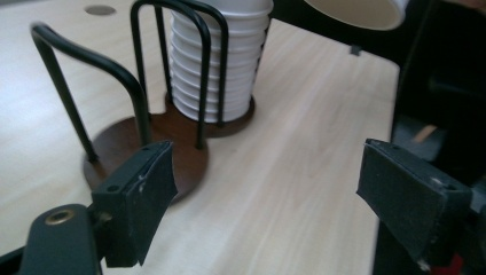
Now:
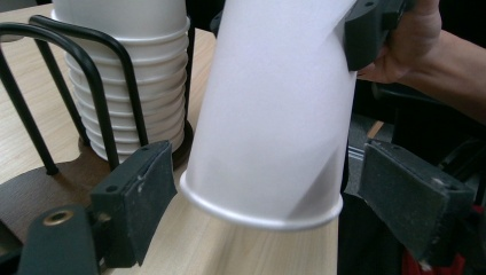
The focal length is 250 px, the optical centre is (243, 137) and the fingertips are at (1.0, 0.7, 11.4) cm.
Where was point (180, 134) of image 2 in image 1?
[247, 101]
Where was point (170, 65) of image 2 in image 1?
[252, 39]
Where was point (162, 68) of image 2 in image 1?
[247, 40]
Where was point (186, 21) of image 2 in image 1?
[270, 3]
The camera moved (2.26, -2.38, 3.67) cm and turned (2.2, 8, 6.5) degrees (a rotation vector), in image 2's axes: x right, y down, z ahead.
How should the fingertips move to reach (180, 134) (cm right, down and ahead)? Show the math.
Match in image 1: (247, 101)
Lens distortion: small
Corrected for the turn = (247, 101) rotated by (-2.2, -8, -6.5) degrees = (208, 112)
Disparity in x = 208 − 180 = 28 px
Pixels from centre = 208 − 243 = -35 px
Depth = (focal length × move right − pixels from centre × move ahead) / disparity = (250 × 2.26 − (-35) × 3.67) / 28 = (565 − (-128.45)) / 28 = 693.45 / 28 = 24.8 cm
Right of the camera = (x − centre x) × depth / focal length = (180 − 243) × 24.8 / 250 = -6.2 cm
Down from the camera = (y − centre y) × depth / focal length = (134 − 137) × 24.8 / 250 = -0.3 cm
From the fingertips = (right, down, depth) − fingertips = (-6.2, -0.3, 24.8) − (1.0, 0.7, 11.4) = (-7.2, -1.0, 13.4) cm
Between the fingers? no
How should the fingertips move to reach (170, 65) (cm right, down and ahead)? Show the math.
Match in image 1: (252, 39)
Lens distortion: small
Corrected for the turn = (252, 39) rotated by (-2.2, -8, -6.5) degrees = (207, 51)
Disparity in x = 207 − 170 = 37 px
Pixels from centre = 207 − 243 = -36 px
Depth = (focal length × move right − pixels from centre × move ahead) / disparity = (250 × 2.26 − (-36) × 3.67) / 37 = (565 − (-132.12)) / 37 = 697.12 / 37 = 18.8 cm
Right of the camera = (x − centre x) × depth / focal length = (170 − 243) × 18.8 / 250 = -5.5 cm
Down from the camera = (y − centre y) × depth / focal length = (65 − 137) × 18.8 / 250 = -5.4 cm
From the fingertips = (right, down, depth) − fingertips = (-5.5, -5.4, 18.8) − (1.0, 0.7, 11.4) = (-6.5, -6.1, 7.4) cm
Between the fingers? no
